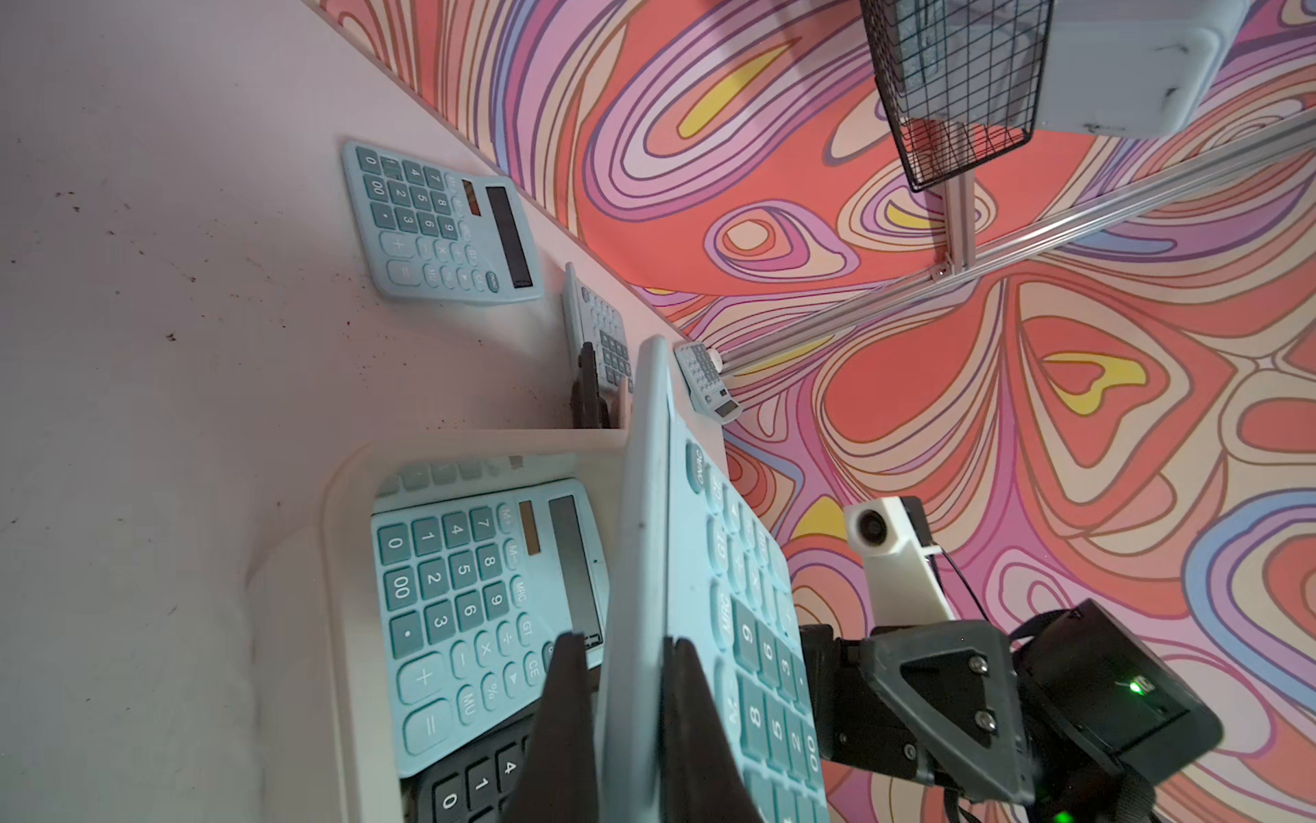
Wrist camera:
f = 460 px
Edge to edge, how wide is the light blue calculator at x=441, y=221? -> 14.7 cm
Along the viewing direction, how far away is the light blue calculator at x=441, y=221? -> 38.5 cm
